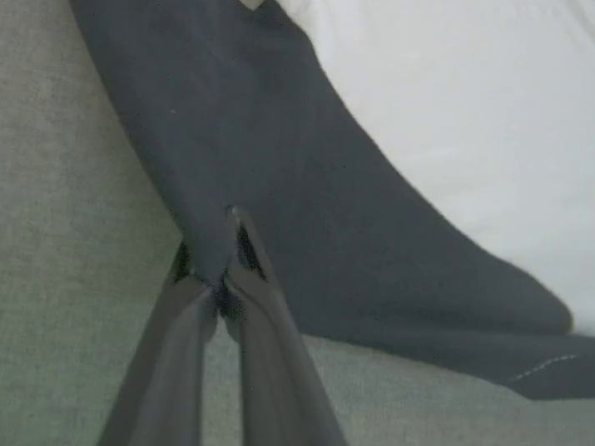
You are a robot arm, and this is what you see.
**Question:** Is it the shirt located at (490, 140) or the spot at (14, 375) that's farther from the camera?
**Answer:** The shirt located at (490, 140).

**Question:** Is it the spot at (542, 347) or the spot at (500, 39) that's farther from the camera?
**Answer:** The spot at (500, 39).

**Question:** Is it the spot at (459, 14) or the spot at (120, 275) that's farther from the camera?
**Answer:** The spot at (459, 14).

**Question:** Is it the spot at (280, 109) or the spot at (454, 225) that's farther from the camera?
**Answer:** The spot at (454, 225).

**Question:** What is the true 3D distance from the shirt located at (490, 140) to the spot at (14, 375) (metres)?
**Answer:** 0.259 m.

**Question:** what's the real distance the spot at (500, 39) to the spot at (280, 109)
(Unit: metres)
**Answer:** 0.191 m.

